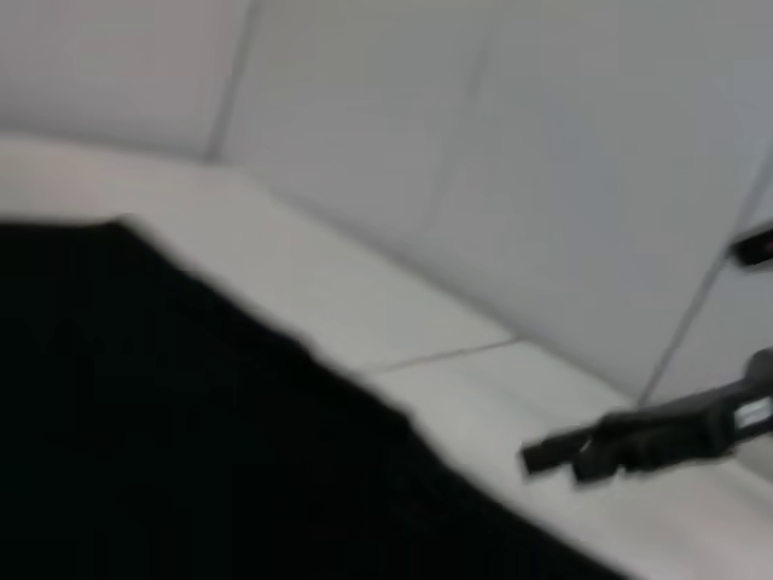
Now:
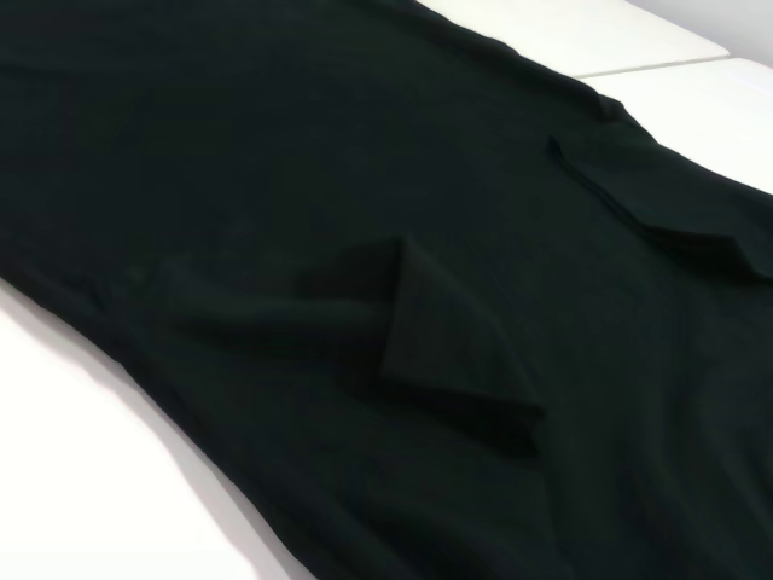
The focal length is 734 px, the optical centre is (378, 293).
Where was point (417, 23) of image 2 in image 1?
[204, 306]
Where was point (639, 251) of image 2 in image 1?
out of view
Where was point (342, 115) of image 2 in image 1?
[90, 440]
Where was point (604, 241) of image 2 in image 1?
out of view
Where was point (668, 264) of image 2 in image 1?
out of view
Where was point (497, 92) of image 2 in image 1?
[280, 396]
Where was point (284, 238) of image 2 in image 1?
out of view
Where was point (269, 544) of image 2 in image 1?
out of view
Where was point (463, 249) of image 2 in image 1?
out of view
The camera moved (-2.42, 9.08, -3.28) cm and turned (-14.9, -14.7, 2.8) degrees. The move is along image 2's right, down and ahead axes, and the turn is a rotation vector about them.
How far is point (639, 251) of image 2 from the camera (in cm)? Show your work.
Match in image 1: out of view, so can't triangulate
Estimated depth ≈ 43.3 cm
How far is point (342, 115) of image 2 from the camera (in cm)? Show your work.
Match in image 1: (90, 440)
Lens distortion: small
Without the rotation = (90, 440) rotated by (14.9, 14.7, -2.8) degrees = (298, 252)
Shift in y = 252 - 115 = 137 px
Pixels from centre = 252 - 293 = -41 px
Depth = (focal length · move down - pixels from centre · move ahead) / shift = (734 · 9.08 - (-41) · (-3.28)) / 137 = (6664.72 - 134.48) / 137 = 6530.24 / 137 = 47.7 cm
